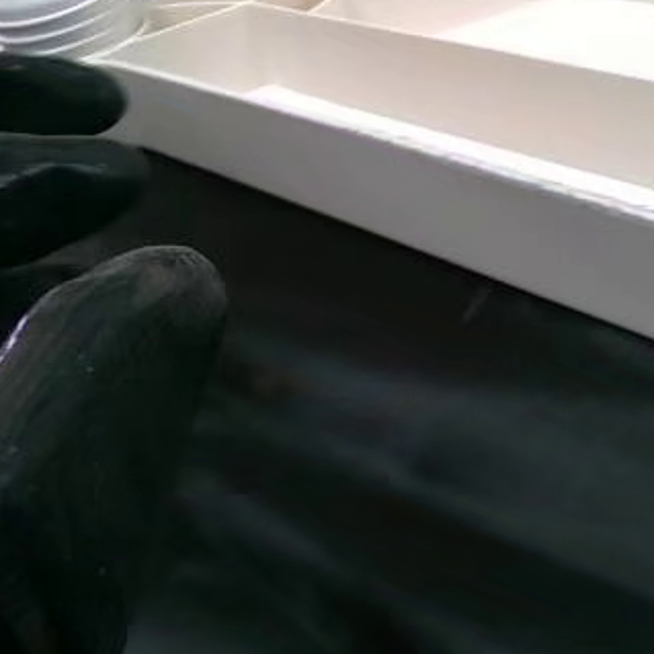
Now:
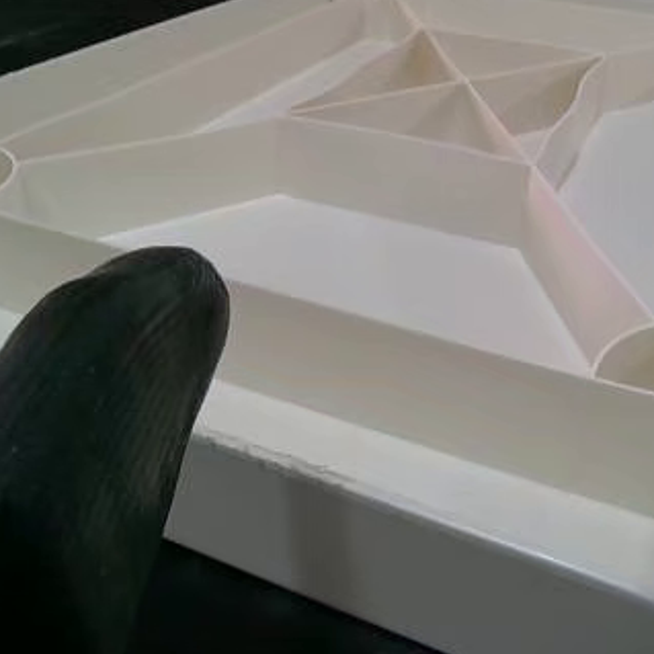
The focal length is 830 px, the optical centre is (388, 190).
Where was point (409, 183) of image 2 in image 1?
out of view
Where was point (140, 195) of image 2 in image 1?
[445, 1]
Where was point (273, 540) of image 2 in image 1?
[594, 273]
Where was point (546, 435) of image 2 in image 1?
out of view
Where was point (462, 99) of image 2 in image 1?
out of view
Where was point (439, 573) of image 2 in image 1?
out of view
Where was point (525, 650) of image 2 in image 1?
out of view
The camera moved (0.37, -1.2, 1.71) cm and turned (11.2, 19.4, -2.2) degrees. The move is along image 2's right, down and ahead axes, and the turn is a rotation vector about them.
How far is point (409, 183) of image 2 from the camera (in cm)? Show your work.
Same point in image 1: out of view, so can't triangulate
Depth by eye ≈ 27.8 cm
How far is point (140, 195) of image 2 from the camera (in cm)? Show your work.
Same point in image 1: (445, 1)
Lens distortion: small
With the camera's turn undone = (445, 1) rotated by (-11.2, -19.4, 2.2) degrees = (164, 161)
Disparity in y = 161 - 195 = -34 px
Pixels from centre = 161 - 190 = -29 px
Depth = (focal length · move down - pixels from centre · move ahead) / disparity = (830 · (-1.2) - (-29) · 1.71) / (-34) = (-996 - (-49.59)) / (-34) = -946.41 / (-34) = 27.8 cm
